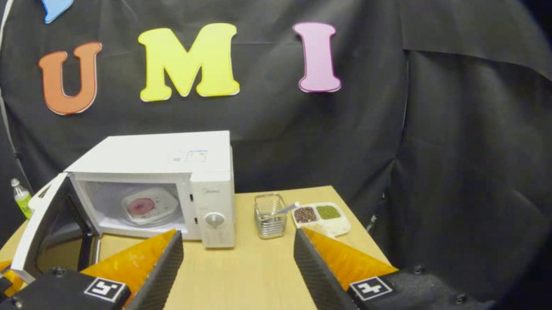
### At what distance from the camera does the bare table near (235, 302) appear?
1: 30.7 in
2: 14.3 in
2

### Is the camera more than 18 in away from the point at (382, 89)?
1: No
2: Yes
2

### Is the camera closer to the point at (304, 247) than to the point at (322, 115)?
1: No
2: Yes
2

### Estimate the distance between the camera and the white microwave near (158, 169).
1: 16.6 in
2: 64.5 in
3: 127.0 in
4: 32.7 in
1

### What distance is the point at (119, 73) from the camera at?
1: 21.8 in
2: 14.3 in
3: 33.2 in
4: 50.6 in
1

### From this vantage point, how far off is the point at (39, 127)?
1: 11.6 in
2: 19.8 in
2

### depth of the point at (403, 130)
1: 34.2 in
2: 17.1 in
1

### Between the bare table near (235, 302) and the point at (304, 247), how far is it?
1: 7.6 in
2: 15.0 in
2

